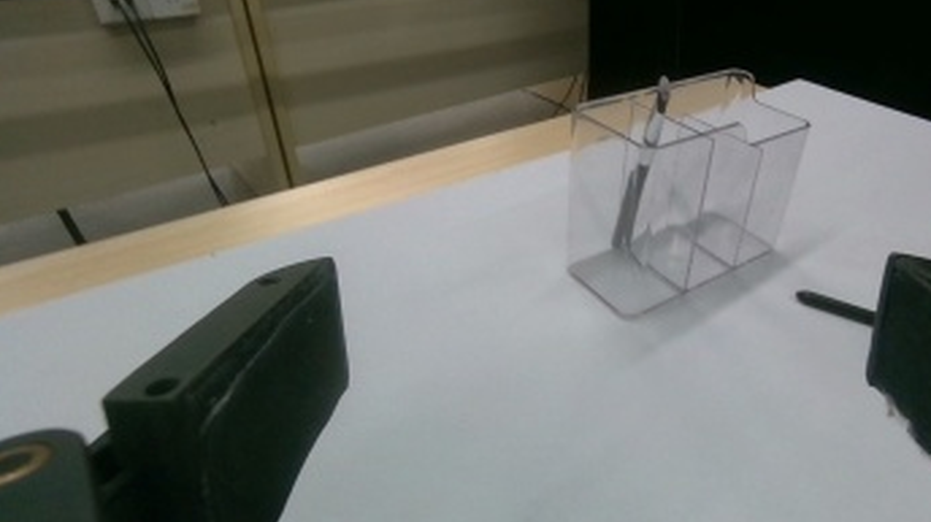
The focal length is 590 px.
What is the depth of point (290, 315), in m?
0.076
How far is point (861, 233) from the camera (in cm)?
39.0
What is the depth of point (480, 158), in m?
0.518
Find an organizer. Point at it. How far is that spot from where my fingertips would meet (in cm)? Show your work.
Where the fingertips would meet: pixel (600, 282), depth ≈ 11.4 cm
Organizer: pixel (686, 160), depth ≈ 27.3 cm
Ahead = object depth − fingertip depth = 27.3 − 11.4 = 15.9 cm
Right of the fingertips ≈ 5.3 cm
Down from the fingertips ≈ -4.6 cm
Straight-line distance = √(ahead² + right² + down²) = √(15.9² + 5.3² + (-4.6)²) = 17.4 cm
